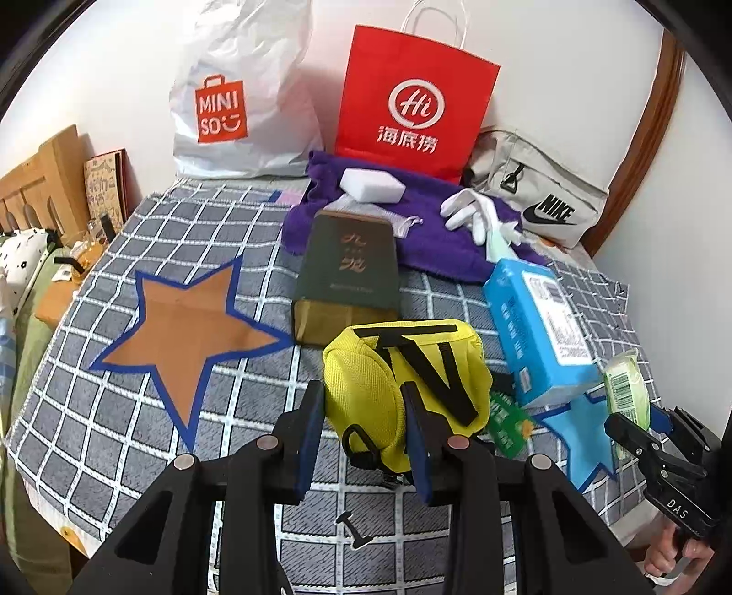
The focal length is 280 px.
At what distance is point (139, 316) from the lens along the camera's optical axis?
20.9 centimetres

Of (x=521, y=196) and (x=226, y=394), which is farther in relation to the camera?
(x=521, y=196)

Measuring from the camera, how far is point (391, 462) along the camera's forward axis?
0.103 meters

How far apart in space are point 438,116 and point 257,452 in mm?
468

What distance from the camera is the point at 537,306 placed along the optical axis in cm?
24.0

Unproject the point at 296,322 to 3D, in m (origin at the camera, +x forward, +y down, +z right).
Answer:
(0.208, 0.003, -0.049)

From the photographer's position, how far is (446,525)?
16.2 cm

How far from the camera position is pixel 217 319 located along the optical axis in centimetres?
22.9

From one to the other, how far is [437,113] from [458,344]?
0.382 m

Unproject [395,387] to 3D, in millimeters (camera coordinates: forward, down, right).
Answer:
(110, 28, 14)

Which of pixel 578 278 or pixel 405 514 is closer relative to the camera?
pixel 405 514

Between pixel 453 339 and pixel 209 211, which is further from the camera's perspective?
pixel 209 211

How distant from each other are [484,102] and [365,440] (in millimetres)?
478

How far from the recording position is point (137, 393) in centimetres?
17.0

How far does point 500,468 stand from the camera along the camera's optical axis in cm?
6.5

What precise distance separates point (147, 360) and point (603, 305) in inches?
26.62

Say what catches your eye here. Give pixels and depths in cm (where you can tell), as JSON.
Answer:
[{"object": "purple towel", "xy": [439, 247], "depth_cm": 29.3}, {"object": "checked bedspread", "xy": [137, 435], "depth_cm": 15.1}, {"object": "yellow mesh pouch", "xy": [402, 376]}, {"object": "white sponge", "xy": [373, 184], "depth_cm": 34.5}, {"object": "red paper bag", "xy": [412, 105], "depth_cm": 33.2}, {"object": "blue tissue box", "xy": [535, 330], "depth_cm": 22.3}]

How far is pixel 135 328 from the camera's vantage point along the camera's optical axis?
0.201 meters
